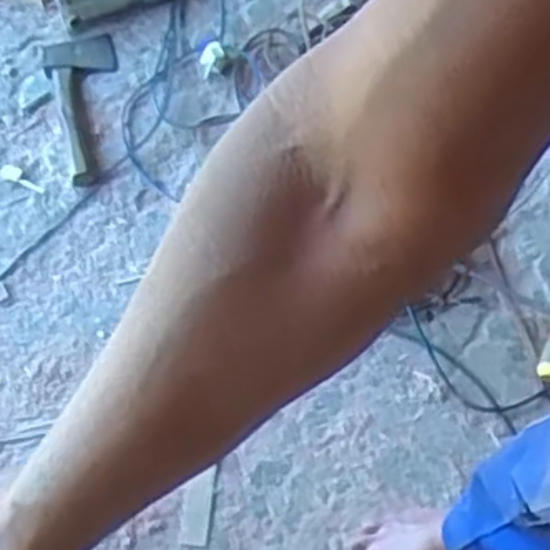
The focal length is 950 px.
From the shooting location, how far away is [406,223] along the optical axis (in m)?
0.306

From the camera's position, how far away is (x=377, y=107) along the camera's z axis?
28.8 cm

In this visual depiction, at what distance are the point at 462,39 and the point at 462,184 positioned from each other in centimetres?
4.6

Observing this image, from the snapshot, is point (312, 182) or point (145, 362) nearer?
point (312, 182)

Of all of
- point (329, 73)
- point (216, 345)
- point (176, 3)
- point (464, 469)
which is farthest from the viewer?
point (176, 3)

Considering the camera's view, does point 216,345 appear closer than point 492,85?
No

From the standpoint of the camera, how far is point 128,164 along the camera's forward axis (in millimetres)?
1457

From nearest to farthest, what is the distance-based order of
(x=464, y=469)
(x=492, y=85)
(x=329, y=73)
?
(x=492, y=85), (x=329, y=73), (x=464, y=469)

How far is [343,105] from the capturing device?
299mm

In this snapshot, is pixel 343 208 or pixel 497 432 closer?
pixel 343 208

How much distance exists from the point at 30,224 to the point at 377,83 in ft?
3.993

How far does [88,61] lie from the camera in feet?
5.099

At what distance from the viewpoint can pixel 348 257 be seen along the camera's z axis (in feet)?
1.055

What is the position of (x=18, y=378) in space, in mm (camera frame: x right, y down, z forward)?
(-356, 144, 1313)

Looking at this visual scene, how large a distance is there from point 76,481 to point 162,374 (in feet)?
0.209

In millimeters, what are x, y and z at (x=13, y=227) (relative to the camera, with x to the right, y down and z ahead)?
(-391, -70, 1431)

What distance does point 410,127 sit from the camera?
0.283 metres

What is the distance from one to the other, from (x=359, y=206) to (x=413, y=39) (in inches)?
2.40

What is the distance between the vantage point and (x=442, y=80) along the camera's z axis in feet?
0.889

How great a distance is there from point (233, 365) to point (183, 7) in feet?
4.495

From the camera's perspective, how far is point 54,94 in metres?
1.526

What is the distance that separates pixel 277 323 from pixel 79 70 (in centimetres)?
128.7

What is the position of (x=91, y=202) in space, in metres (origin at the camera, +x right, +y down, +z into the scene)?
(-0.275, -0.107, 1.438)
